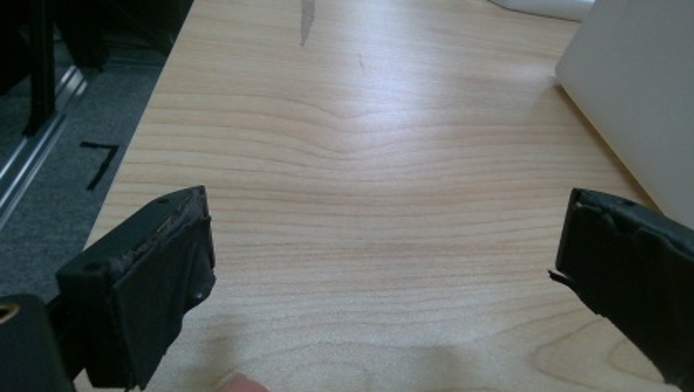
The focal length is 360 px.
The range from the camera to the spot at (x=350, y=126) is 17.1 cm.
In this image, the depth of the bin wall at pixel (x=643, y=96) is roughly 17.1 cm.
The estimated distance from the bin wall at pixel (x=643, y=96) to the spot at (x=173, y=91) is 22.3 cm.
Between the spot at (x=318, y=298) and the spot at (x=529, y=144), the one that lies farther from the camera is the spot at (x=529, y=144).
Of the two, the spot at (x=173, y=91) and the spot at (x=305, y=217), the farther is the spot at (x=173, y=91).
